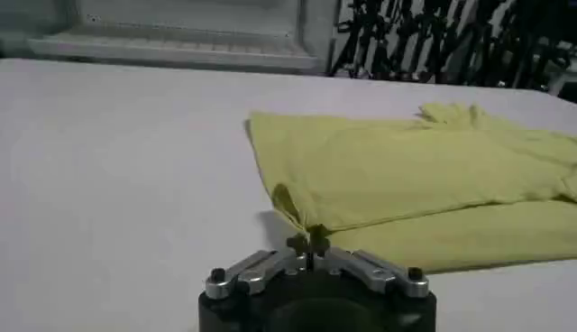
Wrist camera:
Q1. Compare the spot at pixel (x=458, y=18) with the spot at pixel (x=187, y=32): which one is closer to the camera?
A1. spot at pixel (x=187, y=32)

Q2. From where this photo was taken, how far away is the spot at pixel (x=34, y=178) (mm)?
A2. 264

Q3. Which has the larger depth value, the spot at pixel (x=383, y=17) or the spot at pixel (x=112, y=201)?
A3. spot at pixel (x=383, y=17)

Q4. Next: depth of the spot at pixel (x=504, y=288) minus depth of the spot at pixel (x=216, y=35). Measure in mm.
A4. -1006

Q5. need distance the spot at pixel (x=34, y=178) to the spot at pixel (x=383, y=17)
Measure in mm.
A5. 1163

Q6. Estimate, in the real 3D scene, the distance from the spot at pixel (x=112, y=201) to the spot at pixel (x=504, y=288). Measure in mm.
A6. 316

